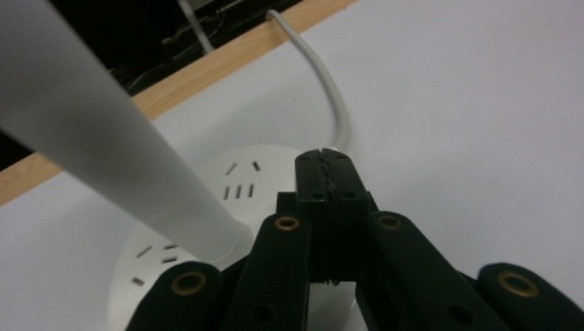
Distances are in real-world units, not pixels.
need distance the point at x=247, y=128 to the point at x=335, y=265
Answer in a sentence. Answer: It's about 15.2 centimetres.
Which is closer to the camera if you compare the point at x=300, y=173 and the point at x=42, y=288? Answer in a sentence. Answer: It looks like the point at x=300, y=173 is nearer.
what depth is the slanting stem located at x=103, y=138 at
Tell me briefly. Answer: Somewhere near 7.1 centimetres.
